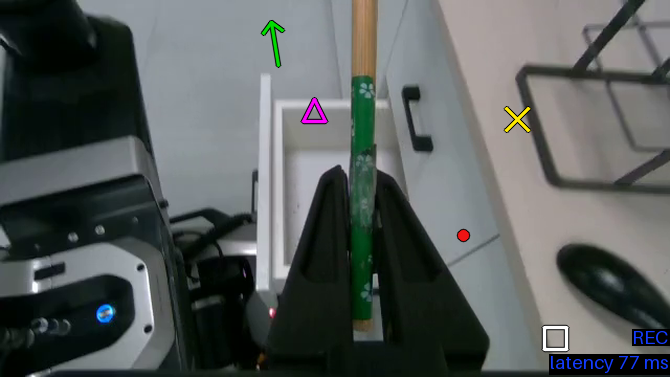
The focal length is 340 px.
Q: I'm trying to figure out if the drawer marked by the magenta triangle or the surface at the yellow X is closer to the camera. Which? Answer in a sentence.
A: When the drawer marked by the magenta triangle and the surface at the yellow X are compared by distance to the camera, the closer is the surface at the yellow X.
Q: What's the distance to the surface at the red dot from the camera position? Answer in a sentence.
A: Judging by eye, the surface at the red dot is 13.7 inches from the camera.
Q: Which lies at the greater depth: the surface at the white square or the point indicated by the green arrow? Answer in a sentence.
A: Between the surface at the white square and the point indicated by the green arrow, the one lying at greater depth is the point indicated by the green arrow.
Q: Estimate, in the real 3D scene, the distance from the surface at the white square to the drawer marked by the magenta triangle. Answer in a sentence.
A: From the surface at the white square to the drawer marked by the magenta triangle it is 20.9 inches.
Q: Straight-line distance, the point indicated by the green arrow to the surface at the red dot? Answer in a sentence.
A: The 3D distance between the point indicated by the green arrow and the surface at the red dot comes to 51.7 inches.
